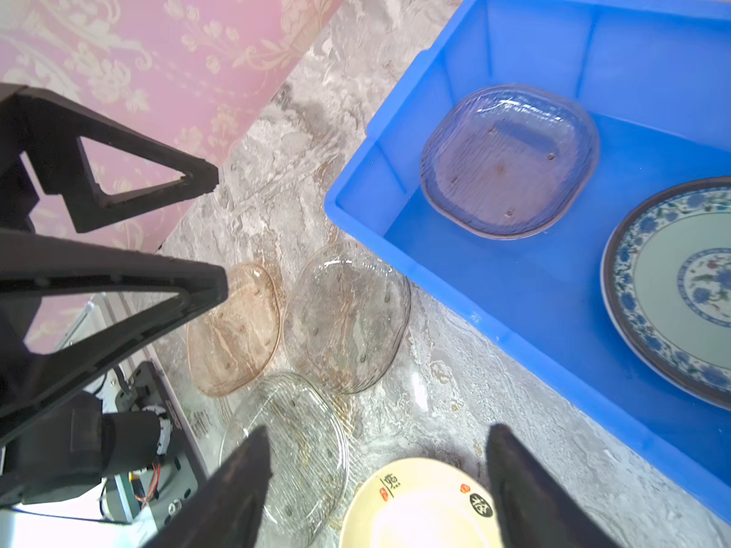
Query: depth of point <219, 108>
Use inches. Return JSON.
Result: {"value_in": 21.3}
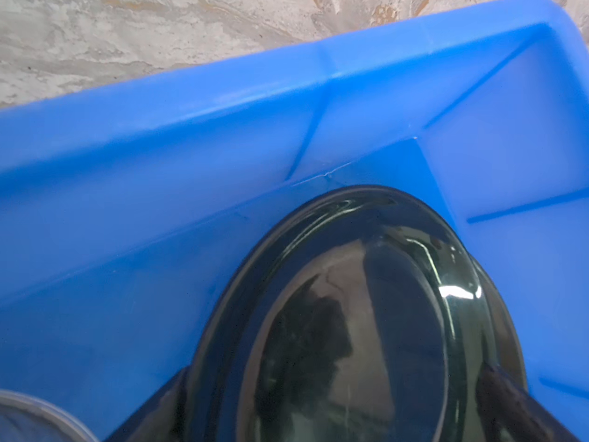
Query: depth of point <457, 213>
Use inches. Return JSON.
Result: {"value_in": 7.1}
